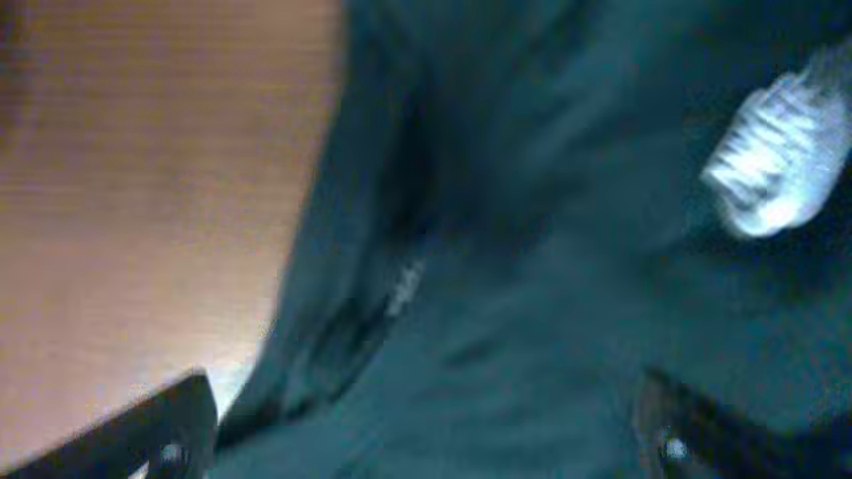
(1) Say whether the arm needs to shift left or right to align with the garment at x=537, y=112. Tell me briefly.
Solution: To grasp the garment at x=537, y=112, the jaws have to slide right.
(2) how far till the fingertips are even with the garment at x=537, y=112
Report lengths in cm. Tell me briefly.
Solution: The remaining forward travel before the fingers are even with the garment at x=537, y=112 is 5.7cm.
